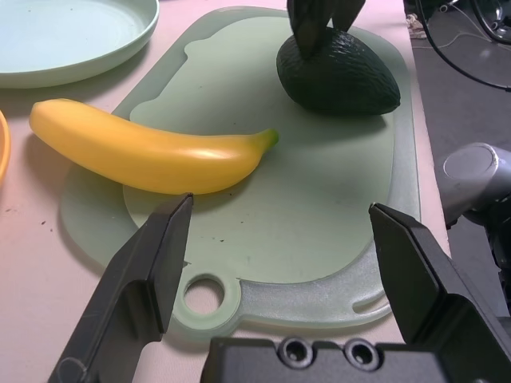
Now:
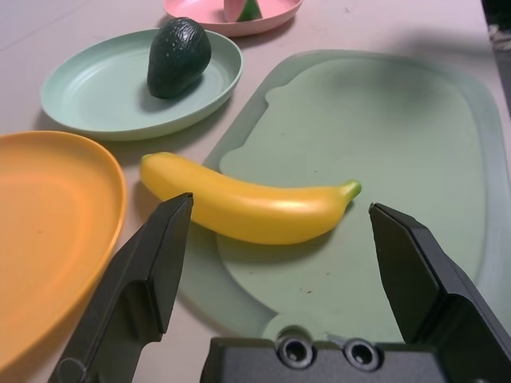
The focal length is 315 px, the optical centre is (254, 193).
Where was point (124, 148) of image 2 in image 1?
[12, 97]
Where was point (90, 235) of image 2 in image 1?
out of view
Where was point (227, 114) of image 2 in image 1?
[141, 64]
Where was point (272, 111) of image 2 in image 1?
[191, 63]
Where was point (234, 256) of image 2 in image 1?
[142, 208]
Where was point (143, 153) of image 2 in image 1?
[36, 101]
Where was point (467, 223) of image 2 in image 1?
[376, 172]
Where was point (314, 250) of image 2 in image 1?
[229, 200]
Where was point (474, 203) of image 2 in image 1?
[383, 155]
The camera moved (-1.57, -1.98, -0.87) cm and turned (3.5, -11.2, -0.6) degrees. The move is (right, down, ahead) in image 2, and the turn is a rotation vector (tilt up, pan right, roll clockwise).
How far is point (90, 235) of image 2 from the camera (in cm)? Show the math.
Same point in image 1: out of view, so can't triangulate
Estimated depth ≈ 21.2 cm
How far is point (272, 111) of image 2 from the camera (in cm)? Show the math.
Same point in image 1: (191, 63)
Lens distortion: small
Without the rotation = (191, 63) rotated by (-3.5, 11.2, 0.6) degrees = (255, 87)
Parallax in y = 87 - 111 = -24 px
Pixels from centre = 87 - 193 = -106 px
Depth = (focal length × move down - pixels from centre × move ahead) / parallax = (315 × (-1.98) - (-106) × (-0.87)) / (-24) = (-623.7 - 92.22) / (-24) = -715.92 / (-24) = 29.8 cm
